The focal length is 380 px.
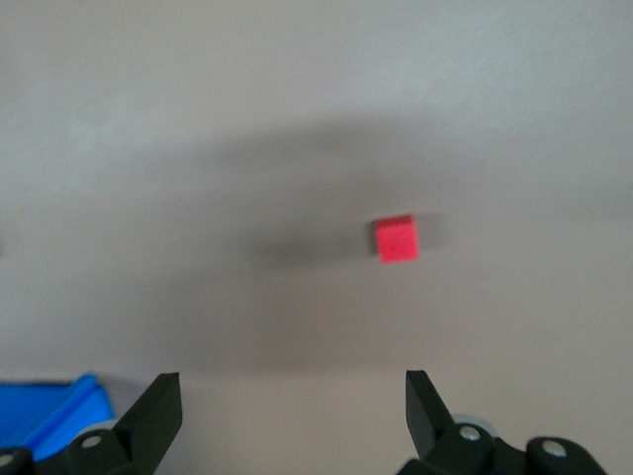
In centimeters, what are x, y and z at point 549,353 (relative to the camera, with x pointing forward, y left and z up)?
(39.8, -24.2, -12.0)

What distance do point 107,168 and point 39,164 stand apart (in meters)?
0.086

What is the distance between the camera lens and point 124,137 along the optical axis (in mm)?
398

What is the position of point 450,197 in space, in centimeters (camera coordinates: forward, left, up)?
(36.3, -12.5, 4.0)

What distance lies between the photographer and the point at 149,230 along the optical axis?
431mm

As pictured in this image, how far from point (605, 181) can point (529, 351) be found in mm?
185

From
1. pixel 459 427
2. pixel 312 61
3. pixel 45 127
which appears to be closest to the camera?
pixel 459 427

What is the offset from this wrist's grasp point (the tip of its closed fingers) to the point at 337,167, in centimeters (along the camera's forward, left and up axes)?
(20.8, -2.9, 12.9)

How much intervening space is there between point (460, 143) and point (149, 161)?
0.312m

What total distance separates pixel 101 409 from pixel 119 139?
369 millimetres

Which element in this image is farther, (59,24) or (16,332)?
(16,332)

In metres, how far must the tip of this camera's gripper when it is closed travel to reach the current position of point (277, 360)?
0.312

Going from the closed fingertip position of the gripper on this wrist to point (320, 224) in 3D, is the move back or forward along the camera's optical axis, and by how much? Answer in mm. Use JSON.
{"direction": "forward", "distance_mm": 231}

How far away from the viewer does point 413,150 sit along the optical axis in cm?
35.5

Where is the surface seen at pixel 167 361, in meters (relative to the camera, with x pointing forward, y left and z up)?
(0.492, 0.196, -0.159)

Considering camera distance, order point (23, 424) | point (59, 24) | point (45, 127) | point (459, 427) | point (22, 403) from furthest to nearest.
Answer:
1. point (22, 403)
2. point (23, 424)
3. point (45, 127)
4. point (59, 24)
5. point (459, 427)

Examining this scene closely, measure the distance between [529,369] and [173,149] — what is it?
0.443 metres

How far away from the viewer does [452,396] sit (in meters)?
0.436

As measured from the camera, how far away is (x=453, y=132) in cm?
34.3

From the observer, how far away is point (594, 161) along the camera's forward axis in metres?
0.331

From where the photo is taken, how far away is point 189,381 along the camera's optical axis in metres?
0.497

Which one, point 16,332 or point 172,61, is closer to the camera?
point 172,61

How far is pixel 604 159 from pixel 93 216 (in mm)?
521

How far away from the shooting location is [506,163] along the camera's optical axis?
34.4 centimetres

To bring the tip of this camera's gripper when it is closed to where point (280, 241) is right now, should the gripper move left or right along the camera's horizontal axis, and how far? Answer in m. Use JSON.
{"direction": "left", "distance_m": 0.030}

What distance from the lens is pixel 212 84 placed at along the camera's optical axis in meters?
0.365

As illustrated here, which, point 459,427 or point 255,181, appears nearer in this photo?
point 459,427
